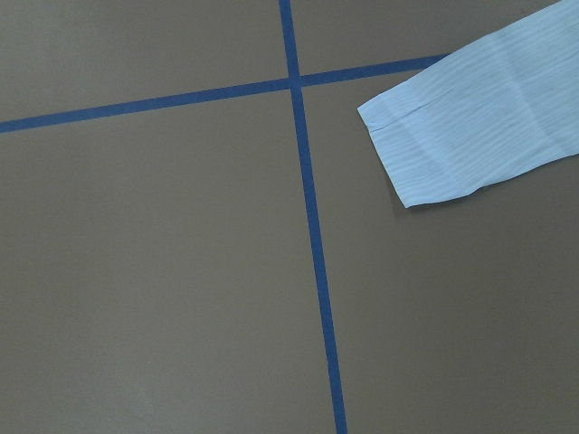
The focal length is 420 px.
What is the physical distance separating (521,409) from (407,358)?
0.111m

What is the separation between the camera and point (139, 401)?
392 millimetres

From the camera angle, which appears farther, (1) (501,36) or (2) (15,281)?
(2) (15,281)

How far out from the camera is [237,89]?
1.249ft

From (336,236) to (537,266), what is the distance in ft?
0.589

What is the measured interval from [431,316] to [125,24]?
0.384 meters

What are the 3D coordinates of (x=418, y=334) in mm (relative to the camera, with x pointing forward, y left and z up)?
(379, -116, -104)

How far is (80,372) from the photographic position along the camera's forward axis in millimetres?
395

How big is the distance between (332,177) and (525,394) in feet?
0.853

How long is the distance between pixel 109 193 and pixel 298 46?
218mm

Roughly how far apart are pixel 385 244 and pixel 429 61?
0.167 metres

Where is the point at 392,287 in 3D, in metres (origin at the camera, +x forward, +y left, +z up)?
(0.379, -0.092, -0.061)

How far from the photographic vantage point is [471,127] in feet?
1.216

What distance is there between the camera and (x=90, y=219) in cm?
39.1

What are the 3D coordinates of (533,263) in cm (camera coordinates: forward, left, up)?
(37.2, -21.5, -3.9)

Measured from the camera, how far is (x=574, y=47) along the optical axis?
36.4 centimetres

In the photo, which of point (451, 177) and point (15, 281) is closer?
point (451, 177)

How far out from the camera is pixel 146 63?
1.259ft

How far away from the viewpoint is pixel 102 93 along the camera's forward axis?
0.387 m

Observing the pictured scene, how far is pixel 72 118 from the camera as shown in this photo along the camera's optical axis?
388mm
